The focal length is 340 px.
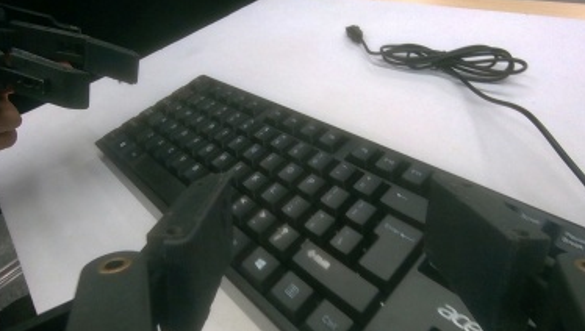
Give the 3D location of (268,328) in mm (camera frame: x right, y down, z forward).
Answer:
(-12, 84, 172)

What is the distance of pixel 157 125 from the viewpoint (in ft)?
0.999

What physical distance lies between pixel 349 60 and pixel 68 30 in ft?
0.837

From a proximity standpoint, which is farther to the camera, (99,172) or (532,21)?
(532,21)

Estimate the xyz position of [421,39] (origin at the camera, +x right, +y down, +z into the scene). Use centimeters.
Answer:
(14.0, -13.6, 36.8)

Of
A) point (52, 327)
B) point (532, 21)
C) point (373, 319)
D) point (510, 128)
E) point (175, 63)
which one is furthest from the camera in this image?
point (175, 63)

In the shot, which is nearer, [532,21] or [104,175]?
[104,175]

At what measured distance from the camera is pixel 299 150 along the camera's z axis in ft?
0.773

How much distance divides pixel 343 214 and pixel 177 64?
34.7cm

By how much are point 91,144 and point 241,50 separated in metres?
0.209

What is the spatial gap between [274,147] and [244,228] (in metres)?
0.069

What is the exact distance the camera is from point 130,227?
24.6cm

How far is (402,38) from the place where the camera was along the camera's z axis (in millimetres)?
381

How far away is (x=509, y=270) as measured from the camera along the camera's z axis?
60 mm

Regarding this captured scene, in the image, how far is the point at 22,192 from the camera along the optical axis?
304 millimetres

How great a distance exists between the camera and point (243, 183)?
0.750 feet

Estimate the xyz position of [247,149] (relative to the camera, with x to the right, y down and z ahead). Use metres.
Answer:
(-0.033, -0.012, 0.255)

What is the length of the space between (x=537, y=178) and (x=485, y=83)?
0.372 feet

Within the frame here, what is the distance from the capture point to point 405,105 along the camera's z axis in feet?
0.944

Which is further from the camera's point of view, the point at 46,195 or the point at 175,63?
the point at 175,63

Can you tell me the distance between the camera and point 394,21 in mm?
417

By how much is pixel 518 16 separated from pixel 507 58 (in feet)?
0.431

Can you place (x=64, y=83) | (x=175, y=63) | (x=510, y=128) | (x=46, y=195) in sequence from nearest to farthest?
(x=64, y=83) → (x=510, y=128) → (x=46, y=195) → (x=175, y=63)
